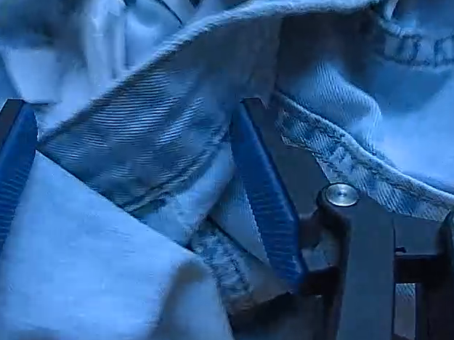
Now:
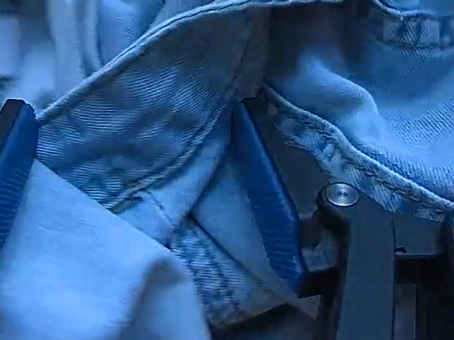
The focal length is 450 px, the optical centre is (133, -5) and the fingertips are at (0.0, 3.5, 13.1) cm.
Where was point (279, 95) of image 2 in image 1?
[292, 101]
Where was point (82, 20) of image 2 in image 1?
[111, 45]
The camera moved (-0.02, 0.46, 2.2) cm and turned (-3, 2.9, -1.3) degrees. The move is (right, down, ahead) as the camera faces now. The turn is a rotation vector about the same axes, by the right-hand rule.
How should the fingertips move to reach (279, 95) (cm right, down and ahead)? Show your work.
Same point in image 1: (292, 101)
Lens distortion: too large to triangulate
Estimated depth ≈ 11.2 cm
Right of the camera ≈ 3.8 cm
Down from the camera ≈ 2.6 cm
From the fingertips = (right, down, depth) − fingertips = (3.8, 2.6, 11.2) − (0.0, 3.5, 13.1) = (3.8, -0.9, -1.9) cm
Between the fingers? maybe
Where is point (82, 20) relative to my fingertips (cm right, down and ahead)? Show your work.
Same point in image 1: (111, 45)
Lens distortion: small
With the camera's turn undone = (111, 45) rotated by (3, -2.9, 1.3) degrees = (87, 21)
Shift in x = 87 − 82 = 5 px, too small to triangulate
Estimated depth ≈ 11.1 cm
Right of the camera = (x − centre x) × depth ÷ focal length = (82 − 133) × 11.1 ÷ 450 = -1.3 cm
Down from the camera = (y − centre y) × depth ÷ focal length = (20 − (-5)) × 11.1 ÷ 450 = 0.6 cm
From the fingertips = (right, down, depth) − fingertips = (-1.3, 0.6, 11.1) − (0.0, 3.5, 13.1) = (-1.3, -2.9, -2.0) cm
Between the fingers? no
